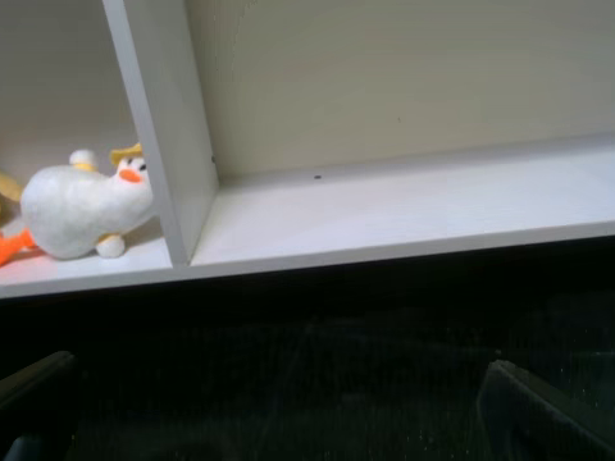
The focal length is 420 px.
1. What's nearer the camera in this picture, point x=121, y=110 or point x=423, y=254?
Point x=423, y=254.
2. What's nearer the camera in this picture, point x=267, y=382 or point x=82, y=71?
Point x=267, y=382.
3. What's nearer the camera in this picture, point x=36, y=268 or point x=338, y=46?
Point x=36, y=268.
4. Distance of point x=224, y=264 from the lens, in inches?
12.6 in.
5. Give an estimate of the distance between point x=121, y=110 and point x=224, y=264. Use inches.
8.6 in.
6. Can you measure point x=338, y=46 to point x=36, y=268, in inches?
13.8 in.
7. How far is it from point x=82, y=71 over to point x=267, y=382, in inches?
13.5 in.
